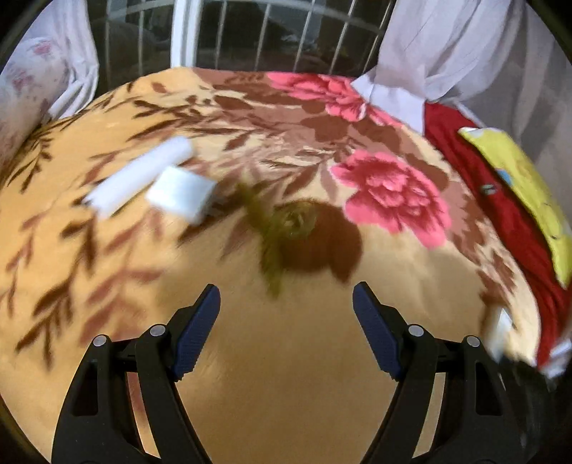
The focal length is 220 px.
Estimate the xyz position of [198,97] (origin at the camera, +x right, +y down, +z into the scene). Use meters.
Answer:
(-0.152, -0.229, 0.302)

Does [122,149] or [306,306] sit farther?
[122,149]

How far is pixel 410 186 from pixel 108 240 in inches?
14.59

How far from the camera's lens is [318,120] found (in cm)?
33.4

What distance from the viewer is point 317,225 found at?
20.8cm

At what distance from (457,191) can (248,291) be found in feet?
1.355

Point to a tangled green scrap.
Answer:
(281,228)

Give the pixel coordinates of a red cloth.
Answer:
[500,200]

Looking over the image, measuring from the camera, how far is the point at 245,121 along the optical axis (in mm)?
290

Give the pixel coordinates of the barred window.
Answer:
(267,33)

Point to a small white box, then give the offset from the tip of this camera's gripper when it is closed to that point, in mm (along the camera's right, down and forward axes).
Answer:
(181, 196), offset (-88, -64, 35)

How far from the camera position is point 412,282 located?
19.4 centimetres

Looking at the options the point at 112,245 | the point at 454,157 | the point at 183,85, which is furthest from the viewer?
the point at 454,157

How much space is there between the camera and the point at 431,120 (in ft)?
1.287

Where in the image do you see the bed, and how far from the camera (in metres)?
(286, 392), 0.116 metres

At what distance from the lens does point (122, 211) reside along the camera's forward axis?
0.160m

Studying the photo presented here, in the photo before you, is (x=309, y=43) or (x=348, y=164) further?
(x=309, y=43)

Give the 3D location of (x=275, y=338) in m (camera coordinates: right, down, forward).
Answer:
(-0.009, 0.075, 0.141)

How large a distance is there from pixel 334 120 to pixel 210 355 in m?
0.381

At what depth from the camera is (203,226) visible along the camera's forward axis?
0.588 ft

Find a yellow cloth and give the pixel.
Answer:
(518, 178)

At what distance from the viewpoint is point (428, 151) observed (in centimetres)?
38.2

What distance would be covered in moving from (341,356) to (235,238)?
0.127 meters
